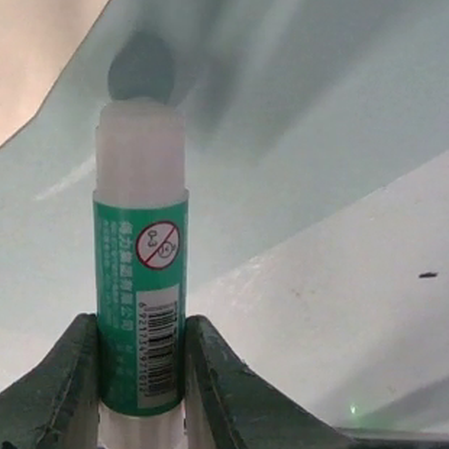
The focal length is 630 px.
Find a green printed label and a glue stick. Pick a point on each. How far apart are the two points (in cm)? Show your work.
Green printed label: pixel (141, 235), depth ≈ 11.7 cm
Glue stick: pixel (141, 131), depth ≈ 11.1 cm
Offset in the image plane ≈ 1.8 cm
Depth offset = 11.7 − 11.1 = 0.6 cm
Distance = √(offset in the image plane² + depth offset²) = √(1.8² + 0.6²) = 1.9 cm
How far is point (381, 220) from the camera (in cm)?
16.8
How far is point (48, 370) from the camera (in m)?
0.104
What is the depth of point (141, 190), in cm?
11.5
